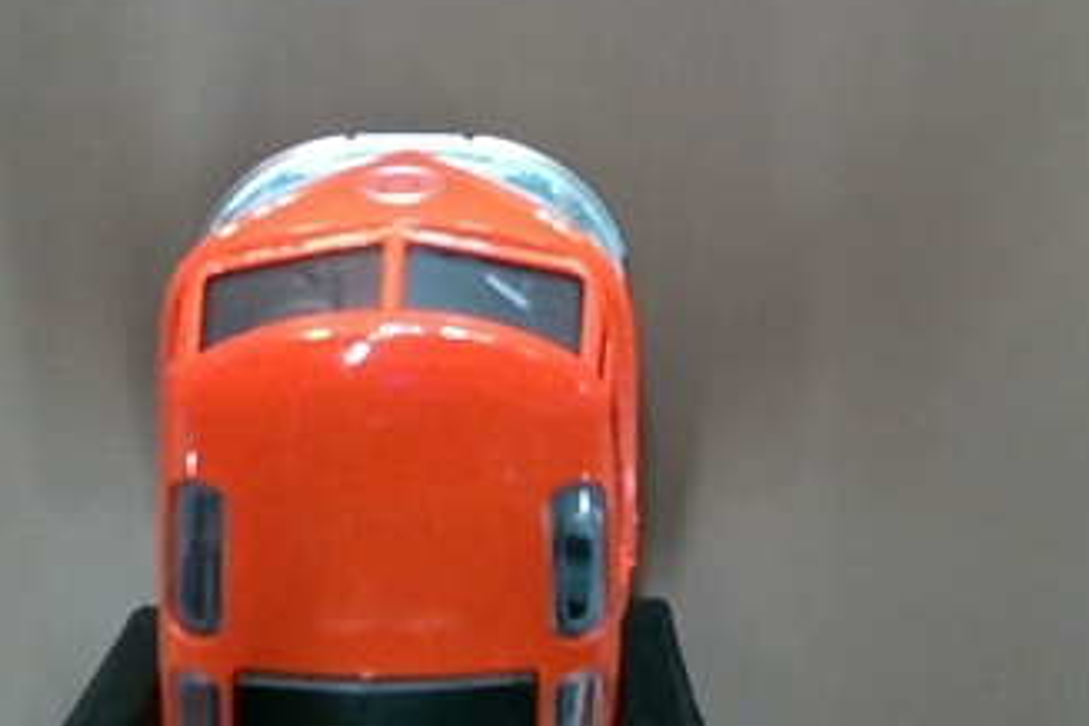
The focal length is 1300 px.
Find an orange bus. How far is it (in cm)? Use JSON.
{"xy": [394, 318], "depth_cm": 11.9}
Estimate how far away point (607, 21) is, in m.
0.159
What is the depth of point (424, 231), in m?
0.129
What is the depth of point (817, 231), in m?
0.164
